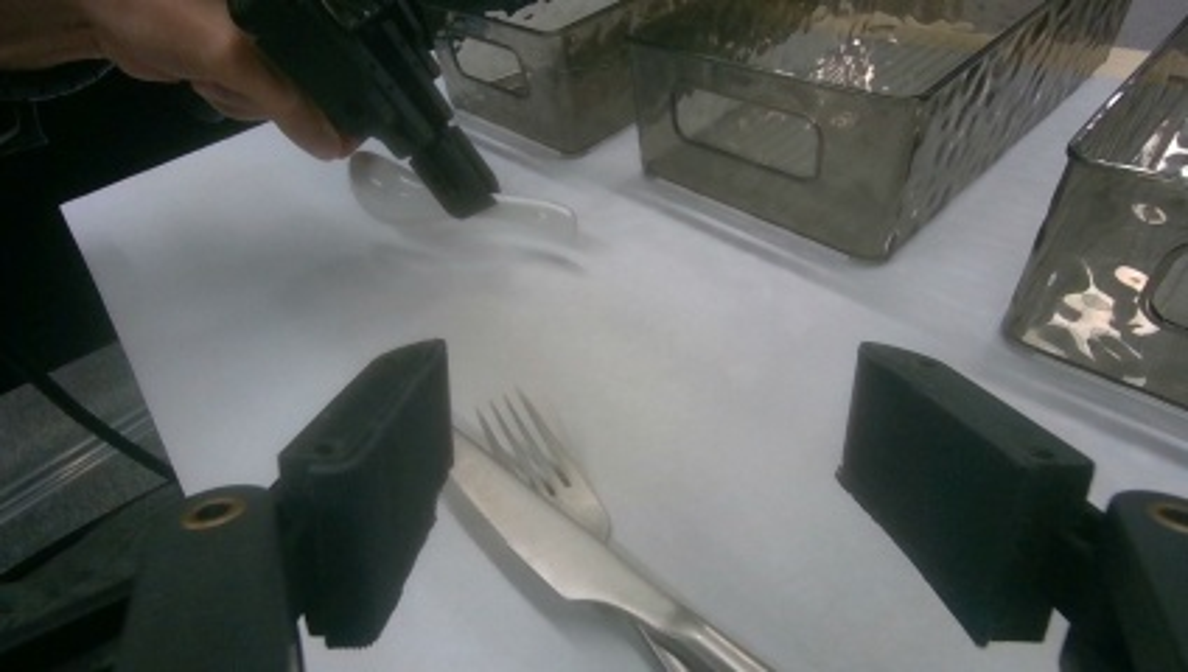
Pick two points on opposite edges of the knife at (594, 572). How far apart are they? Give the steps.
Physical size: about 1.9 cm
Edge pixels: (573, 600), (612, 549)
Apparent size = sqrt((612 - 573)^2 + (600 - 549)^2) = 64 px
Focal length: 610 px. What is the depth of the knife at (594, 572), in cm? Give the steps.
Distance from the camera = focal length * physical size / apparent size = 610 * 1.9 / 64 = 18.1 cm
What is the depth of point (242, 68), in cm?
24.0
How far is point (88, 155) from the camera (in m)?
1.03
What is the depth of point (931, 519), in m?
0.08
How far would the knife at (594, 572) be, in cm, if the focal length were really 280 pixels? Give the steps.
Distance from the camera = focal length * physical size / apparent size = 280 * 1.9 / 64 = 8.3 cm
